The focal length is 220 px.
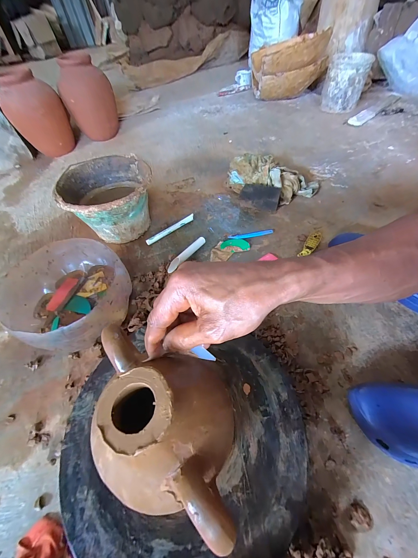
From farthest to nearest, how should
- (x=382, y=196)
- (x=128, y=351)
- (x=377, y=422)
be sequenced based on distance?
(x=382, y=196), (x=377, y=422), (x=128, y=351)

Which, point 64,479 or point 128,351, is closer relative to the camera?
point 128,351

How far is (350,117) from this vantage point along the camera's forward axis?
0.98 metres

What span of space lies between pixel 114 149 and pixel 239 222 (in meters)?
0.79

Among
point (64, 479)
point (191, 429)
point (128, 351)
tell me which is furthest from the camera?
point (64, 479)

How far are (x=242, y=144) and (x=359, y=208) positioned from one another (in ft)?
1.89

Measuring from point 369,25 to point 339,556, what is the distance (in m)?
1.99

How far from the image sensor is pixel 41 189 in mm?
925

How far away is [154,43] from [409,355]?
2.58 metres

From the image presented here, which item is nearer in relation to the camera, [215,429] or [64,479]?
[215,429]

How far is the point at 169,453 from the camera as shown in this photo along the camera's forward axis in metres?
0.18

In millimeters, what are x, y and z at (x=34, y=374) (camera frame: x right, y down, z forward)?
(-367, 201, 474)

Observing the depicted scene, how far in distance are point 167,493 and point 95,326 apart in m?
0.31

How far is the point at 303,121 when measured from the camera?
1.03 metres

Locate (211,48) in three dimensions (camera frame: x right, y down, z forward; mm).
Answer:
(17, -1720, 1678)

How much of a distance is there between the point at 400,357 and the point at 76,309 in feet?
2.30

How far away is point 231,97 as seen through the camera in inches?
51.68

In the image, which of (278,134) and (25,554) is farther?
(278,134)

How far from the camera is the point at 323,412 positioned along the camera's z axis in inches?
15.72

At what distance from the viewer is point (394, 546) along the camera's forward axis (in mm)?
306

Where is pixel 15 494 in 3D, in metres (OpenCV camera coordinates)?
(-0.314, 0.349, 0.364)

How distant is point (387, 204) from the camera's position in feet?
2.19

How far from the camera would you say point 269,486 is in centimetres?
28.5
